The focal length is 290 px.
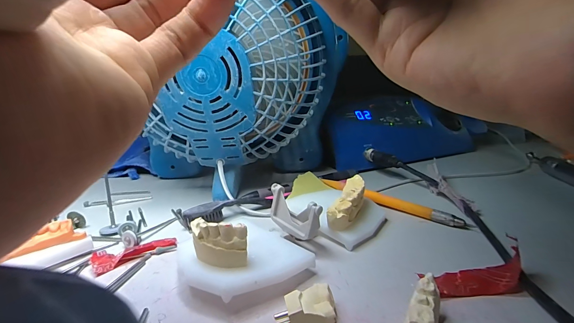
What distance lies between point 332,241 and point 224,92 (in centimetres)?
13.9

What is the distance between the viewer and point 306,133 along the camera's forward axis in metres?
0.342

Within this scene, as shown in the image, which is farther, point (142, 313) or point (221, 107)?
point (221, 107)

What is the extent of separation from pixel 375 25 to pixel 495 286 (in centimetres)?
14.3

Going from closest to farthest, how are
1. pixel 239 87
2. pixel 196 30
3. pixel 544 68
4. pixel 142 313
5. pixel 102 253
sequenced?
pixel 544 68, pixel 196 30, pixel 142 313, pixel 102 253, pixel 239 87

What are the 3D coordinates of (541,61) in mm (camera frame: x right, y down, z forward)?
(80, -31, 89)

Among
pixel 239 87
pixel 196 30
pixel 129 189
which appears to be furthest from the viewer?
pixel 129 189

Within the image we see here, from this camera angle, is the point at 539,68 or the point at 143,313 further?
the point at 143,313

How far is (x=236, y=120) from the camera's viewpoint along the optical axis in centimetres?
24.4

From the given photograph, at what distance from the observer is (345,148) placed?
350 mm

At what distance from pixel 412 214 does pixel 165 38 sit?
0.699 ft

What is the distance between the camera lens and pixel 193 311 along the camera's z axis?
14.8 centimetres

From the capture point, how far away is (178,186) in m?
0.338

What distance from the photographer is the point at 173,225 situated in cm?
24.1

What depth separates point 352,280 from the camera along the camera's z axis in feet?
0.536

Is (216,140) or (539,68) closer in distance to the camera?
(539,68)

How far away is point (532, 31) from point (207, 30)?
112mm

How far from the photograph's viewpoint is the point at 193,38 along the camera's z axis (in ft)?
0.360

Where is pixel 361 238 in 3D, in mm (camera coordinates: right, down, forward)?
(51, 52, 198)

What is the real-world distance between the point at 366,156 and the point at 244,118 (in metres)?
0.170

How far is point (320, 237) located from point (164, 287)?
0.343 feet

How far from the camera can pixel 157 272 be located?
18.2 cm

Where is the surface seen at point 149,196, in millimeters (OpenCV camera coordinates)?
(-145, 37, 311)
